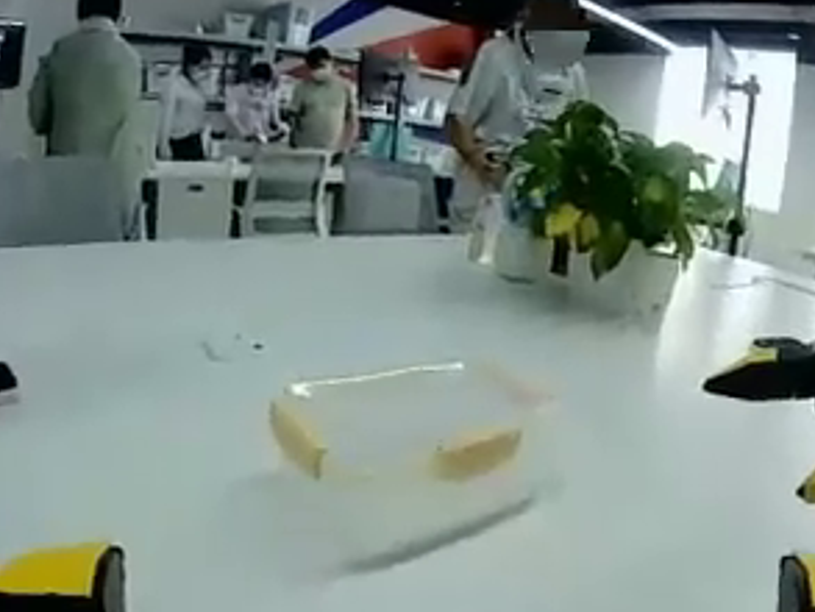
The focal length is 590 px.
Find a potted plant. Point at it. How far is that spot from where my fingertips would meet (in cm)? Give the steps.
Where the fingertips would meet: pixel (446, 511), depth ~ 12.4 cm
Potted plant: pixel (624, 201), depth ~ 86.2 cm
Forward = object depth - fingertip depth = 86.2 - 12.4 = 73.8 cm
Right of the fingertips ~ 25.5 cm
Down from the fingertips ~ -17.6 cm
Straight-line distance = sqrt(forward**2 + right**2 + down**2) = sqrt(73.8**2 + 25.5**2 + (-17.6)**2) = 80.0 cm
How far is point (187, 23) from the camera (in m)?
5.27
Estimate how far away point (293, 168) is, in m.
3.26
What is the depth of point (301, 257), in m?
1.07
